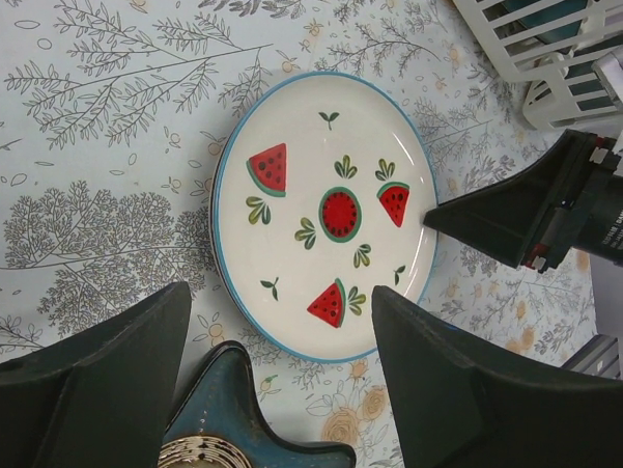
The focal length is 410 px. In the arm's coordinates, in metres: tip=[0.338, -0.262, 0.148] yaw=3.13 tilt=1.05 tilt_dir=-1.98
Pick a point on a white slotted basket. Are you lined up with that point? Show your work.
White slotted basket: at (566, 95)
Going straight down, the gripper lands at: (167, 282)
Error right in the picture ≈ 0.374 m
Error up in the picture ≈ 0.184 m
Picture right, in the arm's axes = (cos(yaw), sin(yaw)) = (cos(3.13), sin(3.13)) = (-1.000, 0.012)
Picture up, in the arm's axes = (-sin(yaw), cos(yaw)) = (-0.012, -1.000)
Move = error right × picture right + error up × picture up = 0.374 × (-1.000, 0.012) + 0.184 × (-0.012, -1.000) = (-0.376, -0.180) m
New position = tip + move = (0.338, -0.262) + (-0.376, -0.180) = (-0.038, -0.442) m
Distance to move = √((-0.376)² + (-0.180)²) = 0.417 m
Lined up (within 0.02 m)? 0.417 ≥ 0.02, so no
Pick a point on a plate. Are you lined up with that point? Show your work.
Plate: at (324, 192)
Going straight down, the gripper lands at: (167, 282)
Error right in the picture ≈ 0.106 m
Error up in the picture ≈ 0.064 m
Picture right, in the arm's axes = (cos(yaw), sin(yaw)) = (cos(3.13), sin(3.13)) = (-1.000, 0.012)
Picture up, in the arm's axes = (-sin(yaw), cos(yaw)) = (-0.012, -1.000)
Move = error right × picture right + error up × picture up = 0.106 × (-1.000, 0.012) + 0.064 × (-0.012, -1.000) = (-0.107, -0.063) m
New position = tip + move = (0.338, -0.262) + (-0.107, -0.063) = (0.231, -0.325) m
Distance to move = √((-0.107)² + (-0.063)²) = 0.124 m
Lined up (within 0.02 m)? 0.124 ≥ 0.02, so no
